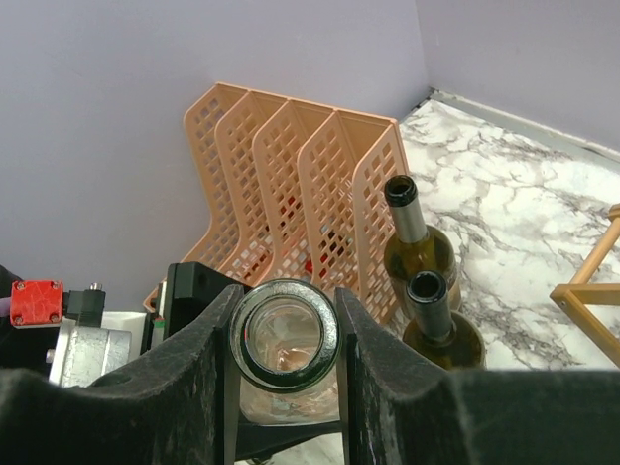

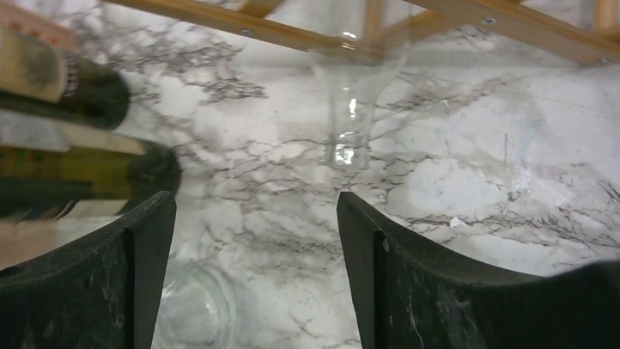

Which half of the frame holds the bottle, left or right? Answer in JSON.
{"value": "left"}
